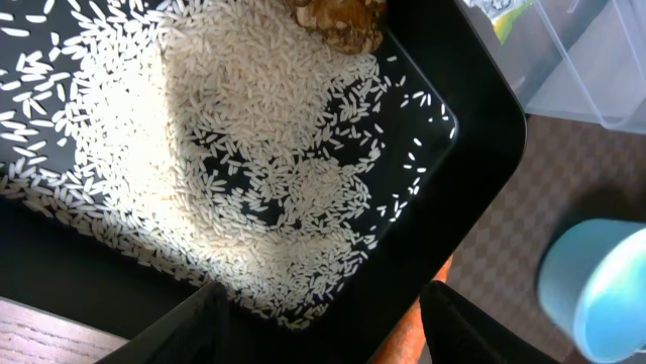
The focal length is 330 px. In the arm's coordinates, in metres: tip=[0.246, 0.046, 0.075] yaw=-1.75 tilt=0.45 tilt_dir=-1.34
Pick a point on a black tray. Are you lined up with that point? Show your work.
Black tray: pixel (66, 276)
Where the gripper would land: (258, 206)
Offset right in the picture ≈ -0.078 m
Offset up in the picture ≈ -0.009 m
Picture right, in the arm's axes = (cos(yaw), sin(yaw)) = (cos(-1.75), sin(-1.75)) = (-0.178, -0.984)
Picture up, in the arm's axes = (-sin(yaw), cos(yaw)) = (0.984, -0.178)
Move = offset right · picture right + offset up · picture up = -0.078 · (-0.178, -0.984) + (-0.009) · (0.984, -0.178) = (0.005, 0.078) m
Target = tip + move = (0.246, 0.046) + (0.005, 0.078) = (0.251, 0.124) m
Length of the move = √(0.005² + 0.078²) = 0.078 m
Lined up (within 0.02 m)? 0.078 ≥ 0.02, so no
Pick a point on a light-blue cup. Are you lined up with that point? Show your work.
Light-blue cup: pixel (593, 268)
Where the gripper would land: (258, 206)
Offset right in the picture ≈ 0.242 m
Offset up in the picture ≈ -0.070 m
Picture right, in the arm's axes = (cos(yaw), sin(yaw)) = (cos(-1.75), sin(-1.75)) = (-0.178, -0.984)
Picture up, in the arm's axes = (-sin(yaw), cos(yaw)) = (0.984, -0.178)
Move = offset right · picture right + offset up · picture up = 0.242 · (-0.178, -0.984) + (-0.070) · (0.984, -0.178) = (-0.112, -0.226) m
Target = tip + move = (0.246, 0.046) + (-0.112, -0.226) = (0.134, -0.180) m
Length of the move = √((-0.112)² + (-0.226)²) = 0.252 m
Lined up (within 0.02 m)? 0.252 ≥ 0.02, so no
